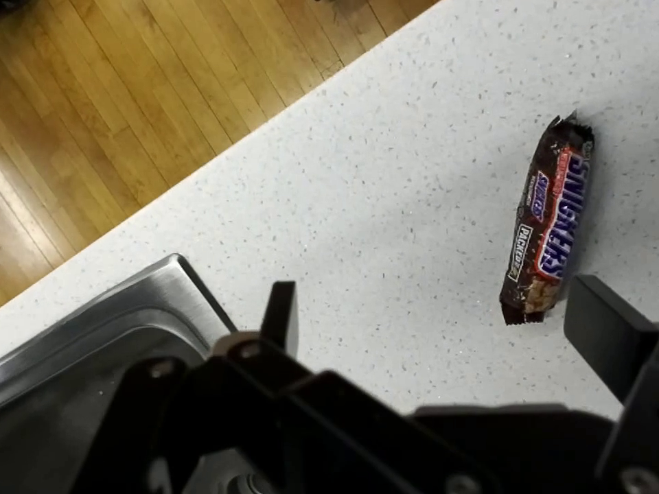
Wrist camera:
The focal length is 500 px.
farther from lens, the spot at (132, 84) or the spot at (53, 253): The spot at (53, 253)
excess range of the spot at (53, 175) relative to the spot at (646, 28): 4.0 feet
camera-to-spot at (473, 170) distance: 1.1 feet
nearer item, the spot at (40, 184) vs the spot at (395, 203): The spot at (395, 203)
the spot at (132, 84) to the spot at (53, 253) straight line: 2.0 feet
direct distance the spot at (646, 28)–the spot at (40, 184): 5.3 feet
